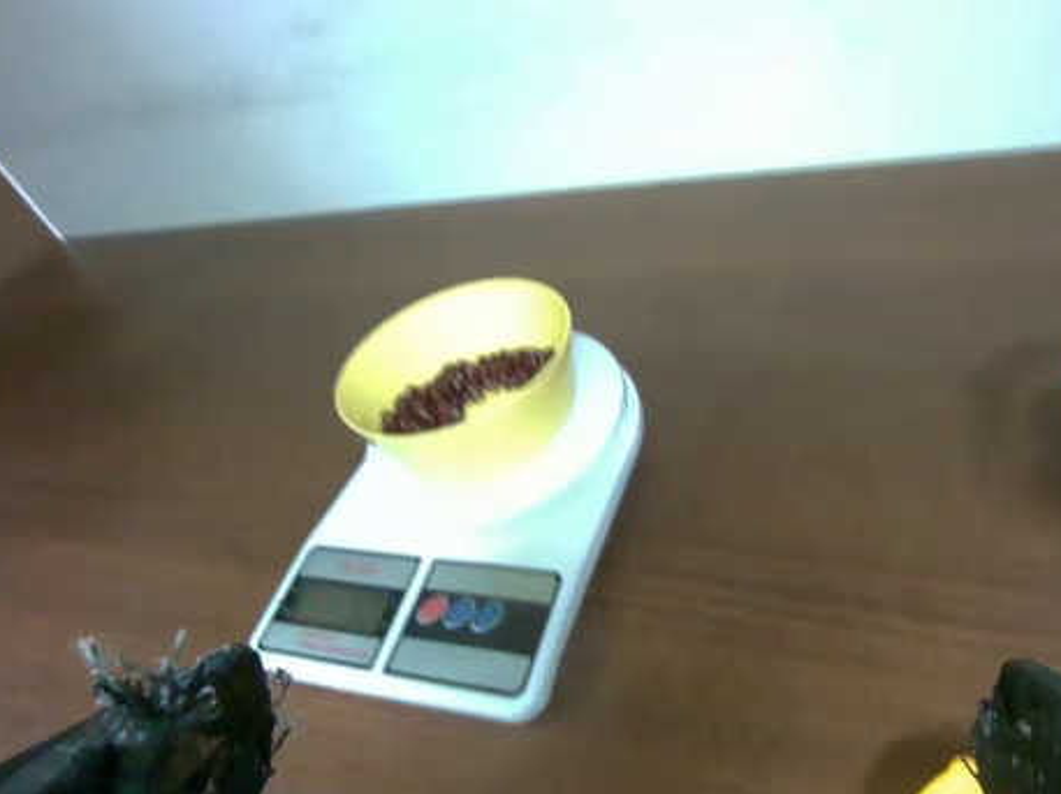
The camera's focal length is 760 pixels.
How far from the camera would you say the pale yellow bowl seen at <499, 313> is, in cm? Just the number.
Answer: 41.1
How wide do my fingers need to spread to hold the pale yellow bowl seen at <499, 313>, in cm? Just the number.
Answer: 11.9
